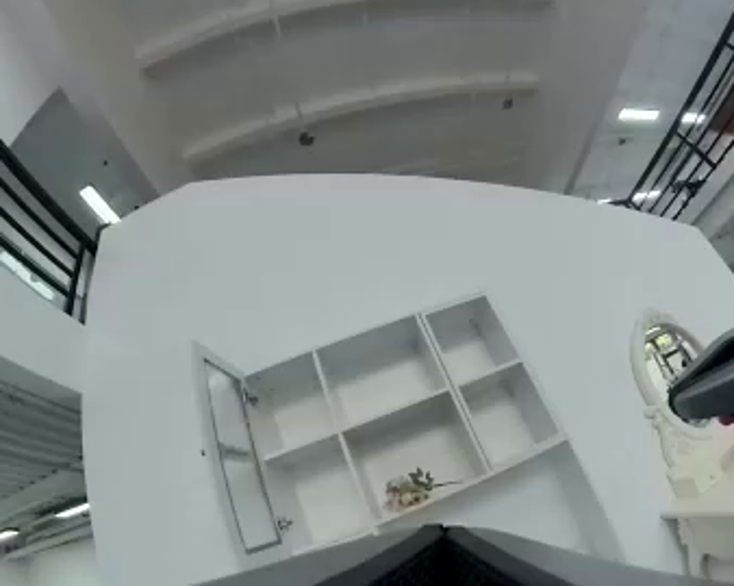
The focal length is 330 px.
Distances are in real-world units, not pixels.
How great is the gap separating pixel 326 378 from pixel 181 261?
1282 mm

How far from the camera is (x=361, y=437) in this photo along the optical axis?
3.683 feet

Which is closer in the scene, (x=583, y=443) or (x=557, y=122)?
(x=583, y=443)

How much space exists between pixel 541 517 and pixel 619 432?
1.682ft

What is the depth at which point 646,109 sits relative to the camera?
4229mm

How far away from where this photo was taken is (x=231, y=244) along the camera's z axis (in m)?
1.890

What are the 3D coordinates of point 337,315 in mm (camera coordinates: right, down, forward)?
(-134, 101, 1514)

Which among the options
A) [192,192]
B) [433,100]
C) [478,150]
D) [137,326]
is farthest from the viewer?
[478,150]

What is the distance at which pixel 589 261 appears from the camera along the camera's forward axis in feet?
4.995

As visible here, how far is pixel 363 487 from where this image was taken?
3.072 ft

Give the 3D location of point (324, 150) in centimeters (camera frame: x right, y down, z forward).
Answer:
(-62.0, -198.6, 467.3)

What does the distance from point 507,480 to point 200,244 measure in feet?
6.627

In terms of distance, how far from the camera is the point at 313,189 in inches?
80.61

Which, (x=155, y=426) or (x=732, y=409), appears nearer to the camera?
(x=732, y=409)

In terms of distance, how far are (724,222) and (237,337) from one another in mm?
4430

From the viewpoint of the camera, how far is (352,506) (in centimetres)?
104.5

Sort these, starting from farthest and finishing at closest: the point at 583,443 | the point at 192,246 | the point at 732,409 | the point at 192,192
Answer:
the point at 192,192
the point at 192,246
the point at 583,443
the point at 732,409

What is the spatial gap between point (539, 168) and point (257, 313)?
5.552 m

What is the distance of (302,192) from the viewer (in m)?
2.051

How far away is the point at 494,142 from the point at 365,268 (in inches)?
172.59

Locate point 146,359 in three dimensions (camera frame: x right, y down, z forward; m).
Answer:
(-1.136, 0.283, 1.568)

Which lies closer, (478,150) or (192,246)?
(192,246)

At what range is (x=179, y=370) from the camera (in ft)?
4.905
